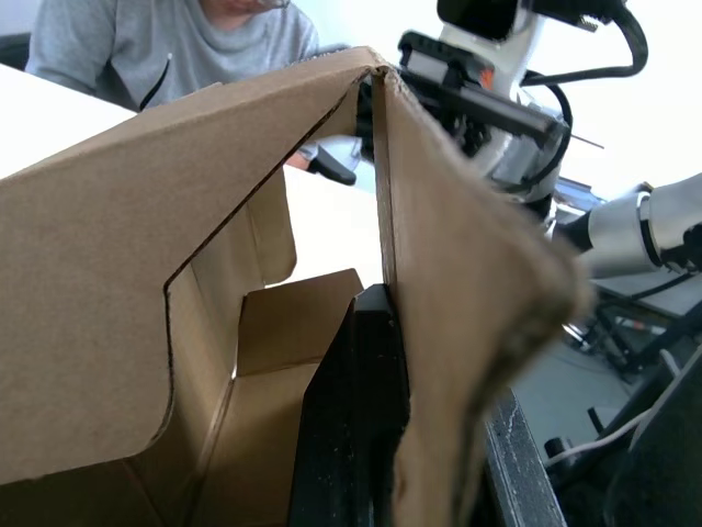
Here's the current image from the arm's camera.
Q1. How much extra distance from the camera does the spot at [421, 92] have compared with the spot at [376, 366]?
A1. 11.0 cm

Q2. How much extra distance from the camera does the spot at [253, 387] have compared with the spot at [368, 344]?
A2. 4.6 cm

Q3. How much extra distance from the camera does the spot at [120, 36] have compared with the spot at [625, 33]?
A3. 55.1 cm

Q4. From this vantage point, how far off is the spot at [120, 92]?
A4. 77.7 cm

Q5. Compute the norm of the vector from the spot at [421, 92] to the spot at [120, 92].
A5. 78.8 cm

Q6. I'd like to know the distance between the spot at [253, 387] and the spot at [376, 366].
A6. 6.0 cm

